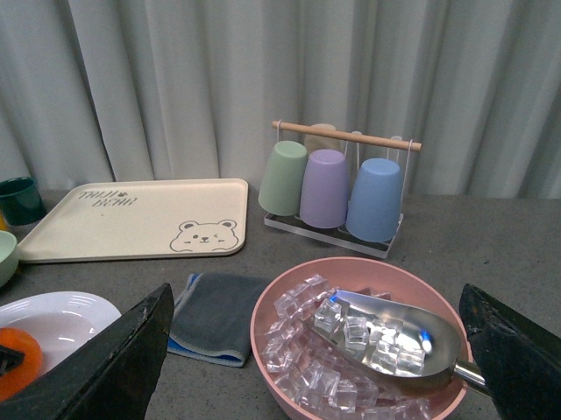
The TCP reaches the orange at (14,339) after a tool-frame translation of 0.289 m left, 0.227 m down and 0.172 m forward.
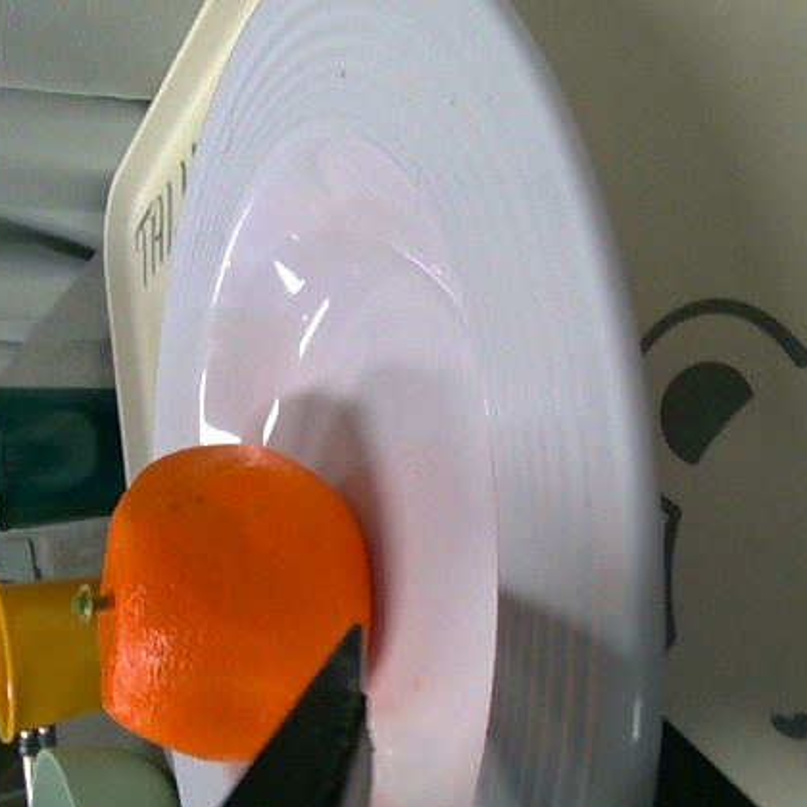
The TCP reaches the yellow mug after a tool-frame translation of 0.161 m left, 0.174 m down and 0.181 m forward.
